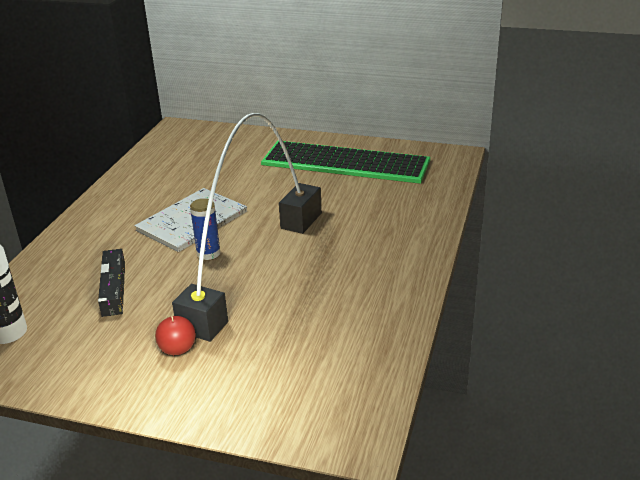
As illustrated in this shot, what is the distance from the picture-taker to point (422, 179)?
2043mm

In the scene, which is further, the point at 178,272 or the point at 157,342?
the point at 178,272

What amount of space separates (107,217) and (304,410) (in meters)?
0.83

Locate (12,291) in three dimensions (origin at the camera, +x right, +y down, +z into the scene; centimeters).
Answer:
(-58.8, 9.8, 152.5)

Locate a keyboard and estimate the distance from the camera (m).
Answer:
[349, 161], 2.111 m

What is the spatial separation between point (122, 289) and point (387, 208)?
66.0 cm

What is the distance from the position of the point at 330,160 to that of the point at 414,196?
0.27 metres

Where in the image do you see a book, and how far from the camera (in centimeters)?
(178,220), 189.2 centimeters

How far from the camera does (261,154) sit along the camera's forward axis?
2.20 meters

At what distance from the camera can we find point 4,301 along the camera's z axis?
151.2 centimetres

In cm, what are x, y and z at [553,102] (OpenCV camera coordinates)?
(136.6, -80.4, 466.7)

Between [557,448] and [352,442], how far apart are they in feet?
4.56

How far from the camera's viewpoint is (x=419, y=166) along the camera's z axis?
2072mm

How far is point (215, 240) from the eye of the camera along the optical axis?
175.2cm

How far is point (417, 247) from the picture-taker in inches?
70.36

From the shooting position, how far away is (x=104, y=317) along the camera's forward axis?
161.4 centimetres

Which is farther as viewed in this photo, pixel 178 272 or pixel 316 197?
pixel 316 197

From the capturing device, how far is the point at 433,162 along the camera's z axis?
2.12 meters

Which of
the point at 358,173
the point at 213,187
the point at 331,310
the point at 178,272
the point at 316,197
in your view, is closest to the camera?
the point at 213,187
